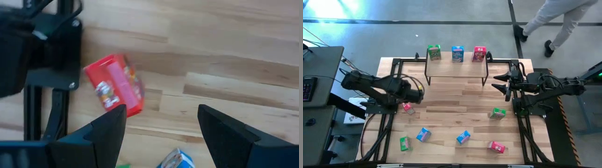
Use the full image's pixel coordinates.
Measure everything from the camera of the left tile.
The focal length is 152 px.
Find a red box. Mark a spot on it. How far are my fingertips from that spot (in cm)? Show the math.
Where the fingertips would meet: pixel (164, 111), depth: about 11.0 cm
Red box: pixel (116, 87), depth: about 17.0 cm
Ahead = object depth - fingertip depth = 17.0 - 11.0 = 6.0 cm
Right of the fingertips: about -4.9 cm
Down from the fingertips: about -1.7 cm
Straight-line distance = sqrt(ahead^2 + right^2 + down^2) = sqrt(6.0^2 + (-4.9)^2 + (-1.7)^2) = 7.9 cm
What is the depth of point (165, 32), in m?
0.278
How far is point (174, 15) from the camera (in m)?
0.271
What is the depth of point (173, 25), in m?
0.275
